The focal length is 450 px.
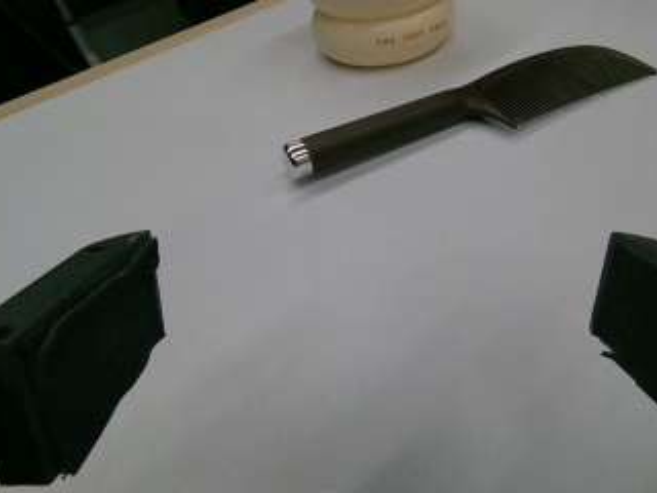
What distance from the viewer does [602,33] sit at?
0.290 metres

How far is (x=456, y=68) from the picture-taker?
28.8 cm

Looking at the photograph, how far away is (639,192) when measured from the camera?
18.9 centimetres

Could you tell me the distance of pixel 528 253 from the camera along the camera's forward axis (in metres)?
0.176

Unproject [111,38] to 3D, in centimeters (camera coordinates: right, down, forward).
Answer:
(-75.3, -72.6, 157.1)

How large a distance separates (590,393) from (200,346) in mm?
138

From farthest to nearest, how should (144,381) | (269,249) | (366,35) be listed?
1. (366,35)
2. (269,249)
3. (144,381)

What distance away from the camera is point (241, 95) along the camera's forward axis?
31.6cm

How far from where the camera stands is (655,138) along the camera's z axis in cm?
21.1

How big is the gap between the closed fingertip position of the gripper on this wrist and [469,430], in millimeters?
66

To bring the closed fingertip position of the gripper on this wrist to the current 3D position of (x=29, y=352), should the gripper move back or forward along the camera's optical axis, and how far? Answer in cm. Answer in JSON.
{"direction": "back", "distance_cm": 5.1}

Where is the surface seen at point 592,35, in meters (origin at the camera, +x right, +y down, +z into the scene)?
(0.177, -0.142, 0.291)

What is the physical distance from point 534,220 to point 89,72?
0.455 m

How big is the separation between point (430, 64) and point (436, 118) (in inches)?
3.25

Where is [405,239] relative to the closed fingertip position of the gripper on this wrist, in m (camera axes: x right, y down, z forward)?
(0.020, -0.005, 0.082)

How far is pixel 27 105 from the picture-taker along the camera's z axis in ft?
1.396

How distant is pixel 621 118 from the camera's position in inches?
8.93

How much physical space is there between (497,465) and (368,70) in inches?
10.23

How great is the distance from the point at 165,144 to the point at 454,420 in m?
0.237

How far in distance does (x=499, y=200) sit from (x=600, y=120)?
8.4 cm

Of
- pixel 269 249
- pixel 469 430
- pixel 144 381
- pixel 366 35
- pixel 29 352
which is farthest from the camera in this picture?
pixel 366 35

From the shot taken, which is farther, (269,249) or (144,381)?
(269,249)

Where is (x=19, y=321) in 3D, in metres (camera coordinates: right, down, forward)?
(-0.042, 0.010, 0.062)

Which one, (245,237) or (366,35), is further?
(366,35)

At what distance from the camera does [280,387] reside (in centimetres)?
15.7

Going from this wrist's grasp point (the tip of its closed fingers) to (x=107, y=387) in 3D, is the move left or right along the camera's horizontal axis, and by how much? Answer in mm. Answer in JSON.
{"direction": "left", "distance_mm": 51}

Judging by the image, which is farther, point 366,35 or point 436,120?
point 366,35
